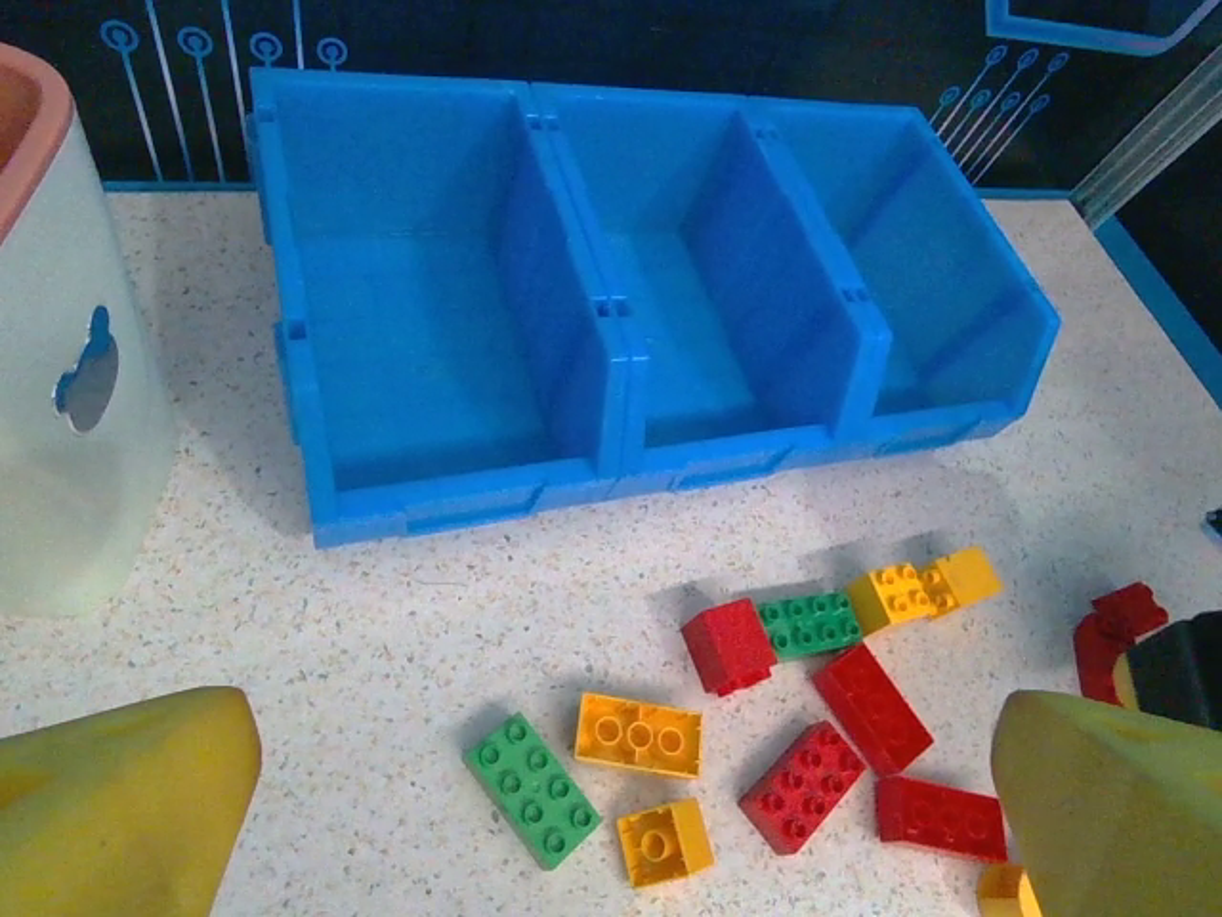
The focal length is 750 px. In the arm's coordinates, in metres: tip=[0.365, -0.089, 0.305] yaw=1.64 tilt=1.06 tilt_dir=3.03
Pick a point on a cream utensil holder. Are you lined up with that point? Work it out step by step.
Cream utensil holder: pixel (58, 383)
Going straight down, the gripper lands at: (427, 862)
Offset right in the image ≈ -0.153 m
Offset up in the image ≈ 0.133 m
Image right, in the arm's axes = (cos(yaw), sin(yaw)) = (cos(1.64), sin(1.64)) = (-0.069, 0.998)
Image up, in the arm's axes = (-sin(yaw), cos(yaw)) = (-0.998, -0.069)
Move = offset right × image right + offset up × image up = -0.153 × (-0.069, 0.998) + 0.133 × (-0.998, -0.069) = (-0.122, -0.162) m
Goal = tip + move = (0.365, -0.089) + (-0.122, -0.162) = (0.243, -0.251) m
Length of the move = √((-0.122)² + (-0.162)²) = 0.203 m
Lined up (within 0.02 m)? 0.203 ≥ 0.02, so no
